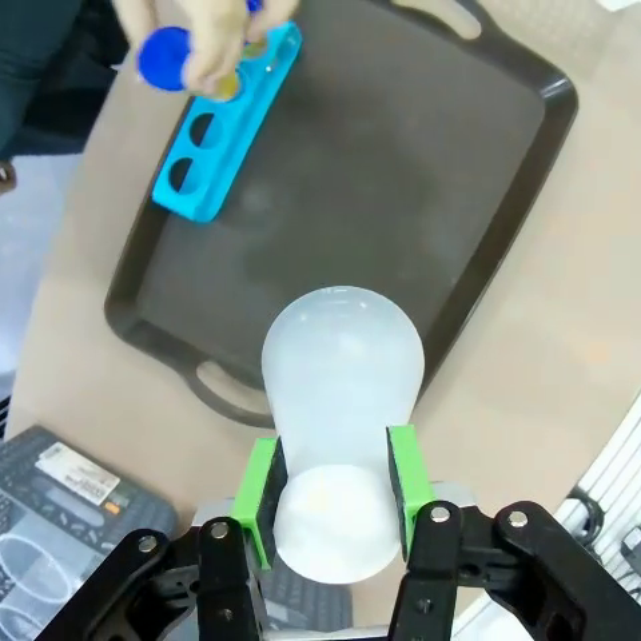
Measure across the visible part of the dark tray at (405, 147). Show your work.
True span ≈ 22.8 cm
Opposite edges: (257, 138), (474, 305)
Span in the image = √((474 - 257)² + (305 - 138)²) = 274 px
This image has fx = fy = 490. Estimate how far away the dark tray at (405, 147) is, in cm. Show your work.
Depth = focal length × true span / span in the image = 490 × 22.8 / 274 = 40.8 cm
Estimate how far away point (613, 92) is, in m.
0.337
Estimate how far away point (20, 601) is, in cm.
45.3
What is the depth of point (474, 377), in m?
0.425
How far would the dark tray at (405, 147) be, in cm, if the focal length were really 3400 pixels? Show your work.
Depth = focal length × true span / span in the image = 3400 × 22.8 / 274 = 282.9 cm
